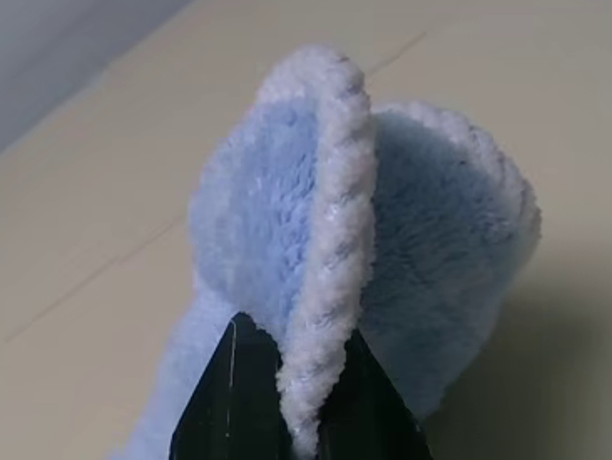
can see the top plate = False
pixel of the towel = (427, 253)
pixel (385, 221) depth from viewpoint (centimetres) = 12.7
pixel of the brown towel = No brown towel in view
